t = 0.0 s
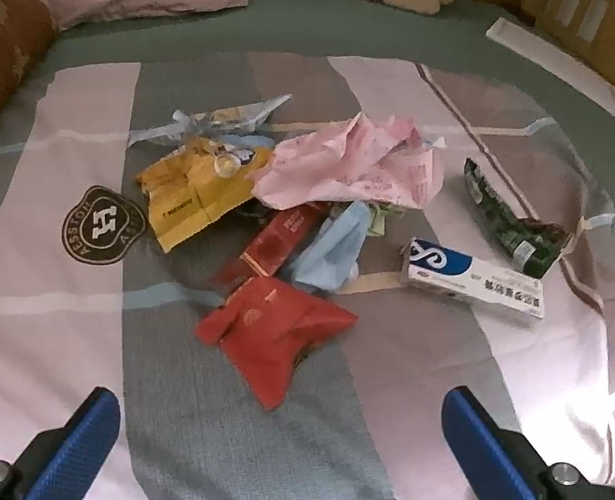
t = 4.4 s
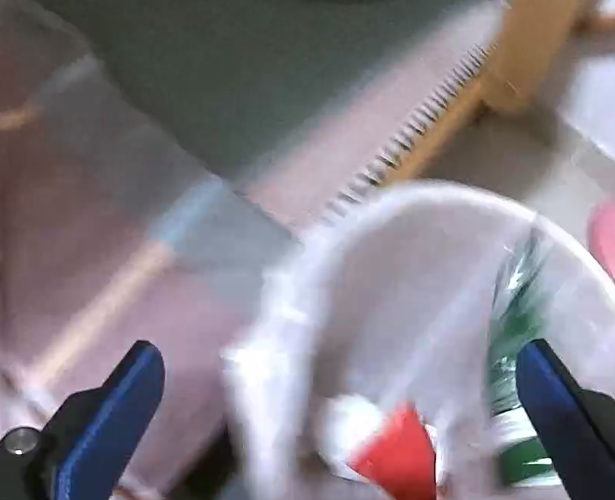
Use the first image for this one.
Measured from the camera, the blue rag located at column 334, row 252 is 259 millimetres away.
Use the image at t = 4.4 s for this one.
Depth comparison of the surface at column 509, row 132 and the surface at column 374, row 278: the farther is the surface at column 509, row 132.
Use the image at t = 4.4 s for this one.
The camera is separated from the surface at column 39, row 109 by 354 millimetres.
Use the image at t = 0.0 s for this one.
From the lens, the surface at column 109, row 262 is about 276 millimetres away.
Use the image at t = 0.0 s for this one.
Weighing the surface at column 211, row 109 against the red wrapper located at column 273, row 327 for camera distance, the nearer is the red wrapper located at column 273, row 327.
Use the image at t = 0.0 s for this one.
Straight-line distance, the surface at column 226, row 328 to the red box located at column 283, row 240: 66 millimetres.
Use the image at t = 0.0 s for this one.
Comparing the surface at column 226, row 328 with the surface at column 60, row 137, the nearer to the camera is the surface at column 226, row 328.
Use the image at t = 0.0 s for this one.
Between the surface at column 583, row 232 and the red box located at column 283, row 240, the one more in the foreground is the red box located at column 283, row 240.
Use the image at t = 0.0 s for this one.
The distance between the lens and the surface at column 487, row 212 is 363 millimetres.
